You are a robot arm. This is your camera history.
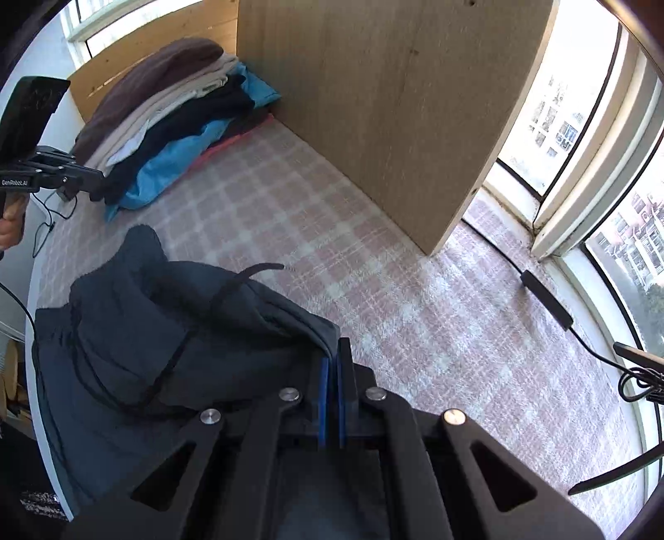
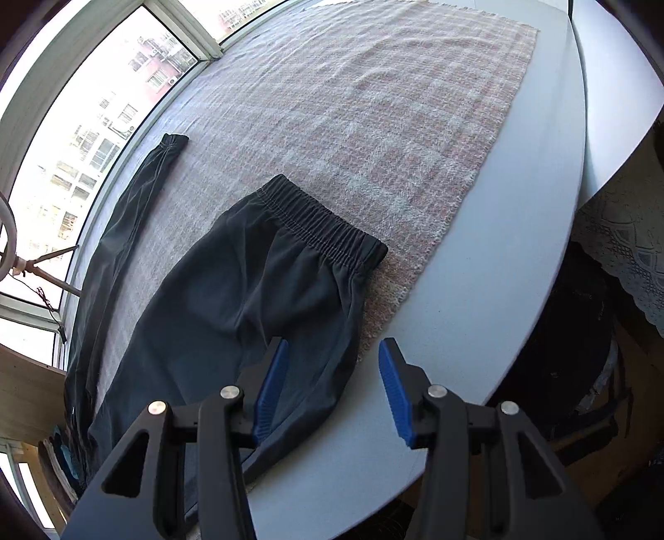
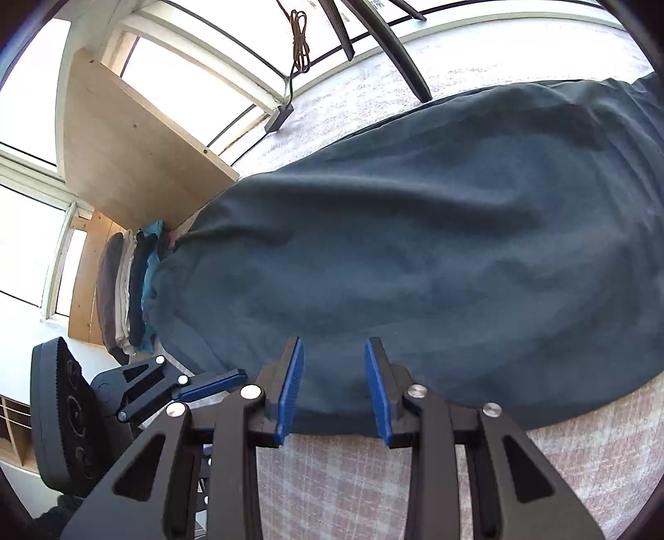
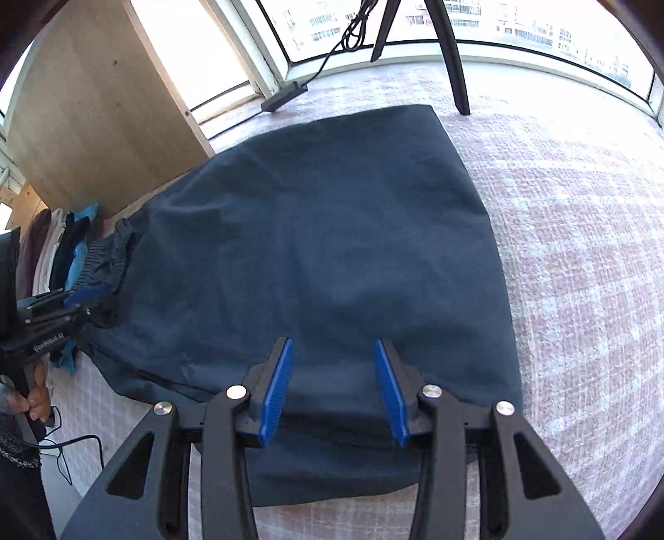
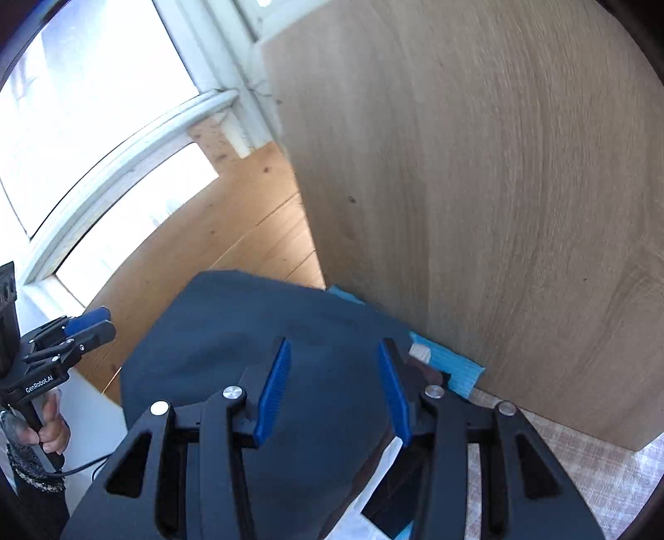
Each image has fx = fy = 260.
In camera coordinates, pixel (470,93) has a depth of 126 mm.
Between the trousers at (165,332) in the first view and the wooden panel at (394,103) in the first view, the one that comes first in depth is the trousers.
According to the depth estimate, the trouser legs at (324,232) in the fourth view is 166 mm from the camera.
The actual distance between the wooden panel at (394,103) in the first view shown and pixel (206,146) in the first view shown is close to 226 mm.
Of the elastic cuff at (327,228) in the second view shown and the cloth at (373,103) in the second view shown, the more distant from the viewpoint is the cloth.
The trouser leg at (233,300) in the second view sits 170 mm from the camera.
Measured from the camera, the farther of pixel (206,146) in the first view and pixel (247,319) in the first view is pixel (206,146) in the first view.
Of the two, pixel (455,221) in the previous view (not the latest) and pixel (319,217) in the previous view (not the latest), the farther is pixel (319,217) in the previous view (not the latest).
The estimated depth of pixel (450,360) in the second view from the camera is 127 mm.
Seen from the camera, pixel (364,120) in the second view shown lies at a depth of 191 mm.
